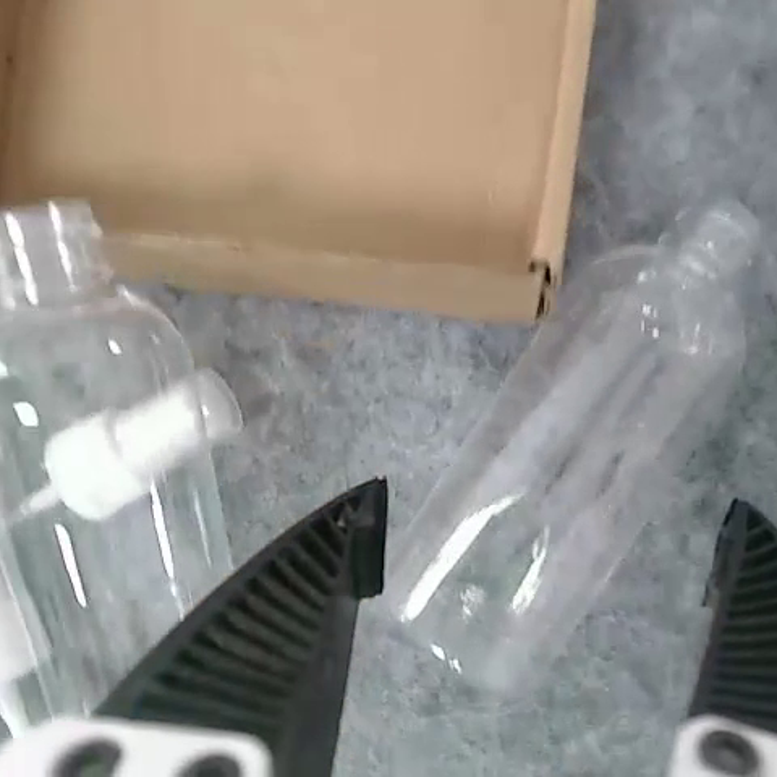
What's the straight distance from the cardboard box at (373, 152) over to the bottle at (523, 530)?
Best guess: 10.7 centimetres.
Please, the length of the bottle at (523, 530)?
close to 13.3 centimetres
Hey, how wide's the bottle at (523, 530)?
I'd estimate 4.8 centimetres.
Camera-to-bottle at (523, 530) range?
It's about 18.0 centimetres away.
